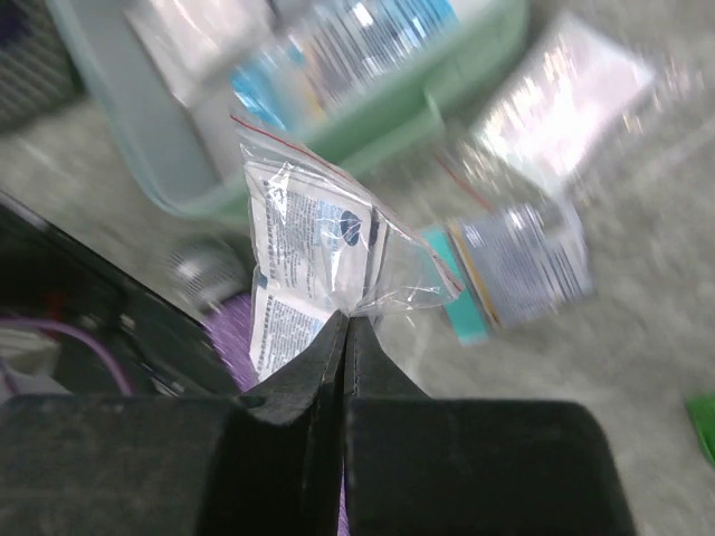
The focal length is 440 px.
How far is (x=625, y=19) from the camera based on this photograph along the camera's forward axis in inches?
10.09

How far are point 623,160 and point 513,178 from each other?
0.06m

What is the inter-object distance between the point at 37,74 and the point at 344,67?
278 mm

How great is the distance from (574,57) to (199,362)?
0.34 m

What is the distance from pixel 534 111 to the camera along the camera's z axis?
27.0cm

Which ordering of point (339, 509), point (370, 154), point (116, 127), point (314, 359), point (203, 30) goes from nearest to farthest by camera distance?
point (339, 509)
point (314, 359)
point (370, 154)
point (116, 127)
point (203, 30)

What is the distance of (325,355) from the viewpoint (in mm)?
101

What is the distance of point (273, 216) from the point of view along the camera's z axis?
154 millimetres

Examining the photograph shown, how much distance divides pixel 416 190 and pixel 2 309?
36.9 cm

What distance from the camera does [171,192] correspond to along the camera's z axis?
271 millimetres

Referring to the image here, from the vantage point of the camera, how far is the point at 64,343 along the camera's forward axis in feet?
1.31

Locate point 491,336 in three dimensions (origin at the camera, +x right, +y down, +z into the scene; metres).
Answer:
(0.082, 0.047, 0.289)

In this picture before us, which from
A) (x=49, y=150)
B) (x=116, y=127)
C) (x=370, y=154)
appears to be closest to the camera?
(x=370, y=154)

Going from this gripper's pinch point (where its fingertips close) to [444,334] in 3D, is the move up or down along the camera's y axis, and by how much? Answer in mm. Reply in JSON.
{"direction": "down", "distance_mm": 28}

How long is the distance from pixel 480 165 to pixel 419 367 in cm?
14.2

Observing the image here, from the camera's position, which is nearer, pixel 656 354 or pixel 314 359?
pixel 314 359

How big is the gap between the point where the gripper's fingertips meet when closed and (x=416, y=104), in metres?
0.15

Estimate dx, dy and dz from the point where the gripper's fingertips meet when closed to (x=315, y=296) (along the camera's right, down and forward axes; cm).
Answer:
(-1.3, -0.7, 0.9)

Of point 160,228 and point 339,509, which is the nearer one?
point 339,509

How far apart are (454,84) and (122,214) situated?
0.29 m

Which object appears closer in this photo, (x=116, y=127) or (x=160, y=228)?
(x=116, y=127)

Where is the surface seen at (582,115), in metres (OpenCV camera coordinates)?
(0.131, -0.091, 0.263)

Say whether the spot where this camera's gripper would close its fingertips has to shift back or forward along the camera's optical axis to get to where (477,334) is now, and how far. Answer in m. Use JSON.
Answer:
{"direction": "forward", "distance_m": 0.142}

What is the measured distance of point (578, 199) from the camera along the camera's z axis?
0.27m

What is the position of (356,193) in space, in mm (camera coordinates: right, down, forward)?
(-3, -22, 136)

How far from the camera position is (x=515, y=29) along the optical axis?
243 mm

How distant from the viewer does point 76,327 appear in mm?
386
